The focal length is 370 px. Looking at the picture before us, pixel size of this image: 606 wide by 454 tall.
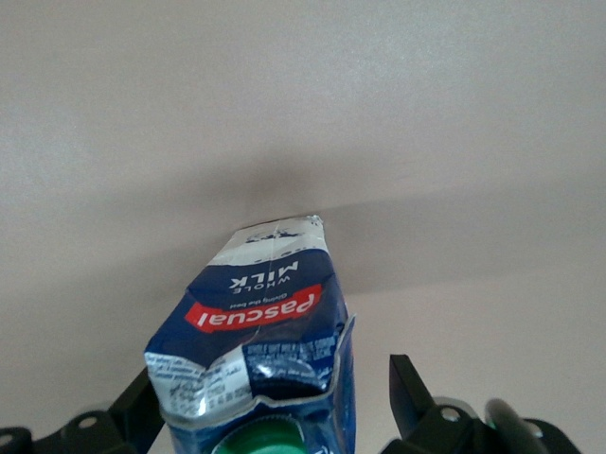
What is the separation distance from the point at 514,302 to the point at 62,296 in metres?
0.406

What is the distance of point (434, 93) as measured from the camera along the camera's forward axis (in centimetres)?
27.4

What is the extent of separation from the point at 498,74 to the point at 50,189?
368mm

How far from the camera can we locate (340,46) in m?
0.267

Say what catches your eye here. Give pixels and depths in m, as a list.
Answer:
- carton (260,323): 0.132 m

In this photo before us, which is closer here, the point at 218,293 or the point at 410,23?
the point at 218,293

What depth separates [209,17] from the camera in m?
0.265

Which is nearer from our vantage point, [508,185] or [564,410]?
[508,185]

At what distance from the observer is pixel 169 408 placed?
0.115m

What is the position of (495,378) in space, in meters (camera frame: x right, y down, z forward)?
(0.179, 0.141, 0.341)

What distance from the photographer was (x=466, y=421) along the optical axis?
3.97 inches

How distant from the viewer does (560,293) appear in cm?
31.5

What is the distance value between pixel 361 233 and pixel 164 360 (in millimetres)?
213

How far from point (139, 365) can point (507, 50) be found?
412 millimetres

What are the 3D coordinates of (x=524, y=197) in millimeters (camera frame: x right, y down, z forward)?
(176, -25, 293)

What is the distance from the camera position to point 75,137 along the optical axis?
29.2 centimetres

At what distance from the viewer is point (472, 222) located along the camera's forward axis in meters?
0.300

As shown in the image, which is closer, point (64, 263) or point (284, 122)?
point (284, 122)
